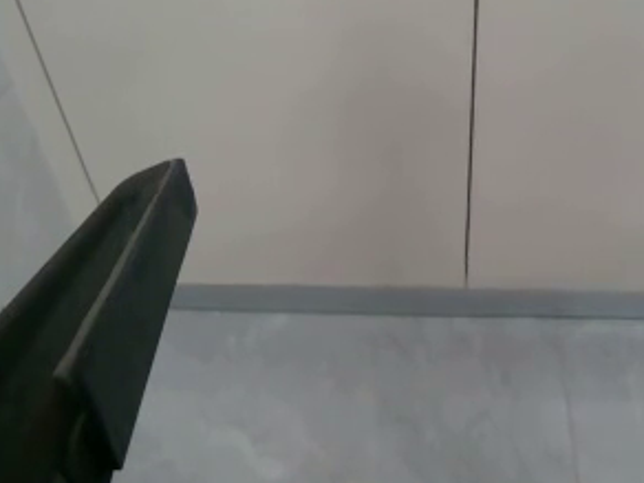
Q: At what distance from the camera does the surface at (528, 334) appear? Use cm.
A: About 95.9 cm.
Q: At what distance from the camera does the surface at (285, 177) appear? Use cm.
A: About 78.9 cm.
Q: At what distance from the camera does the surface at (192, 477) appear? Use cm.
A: About 88.3 cm.
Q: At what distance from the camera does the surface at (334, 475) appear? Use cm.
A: About 86.5 cm.
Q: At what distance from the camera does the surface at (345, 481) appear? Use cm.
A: About 85.7 cm.
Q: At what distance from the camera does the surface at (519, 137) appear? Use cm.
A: About 71.6 cm.
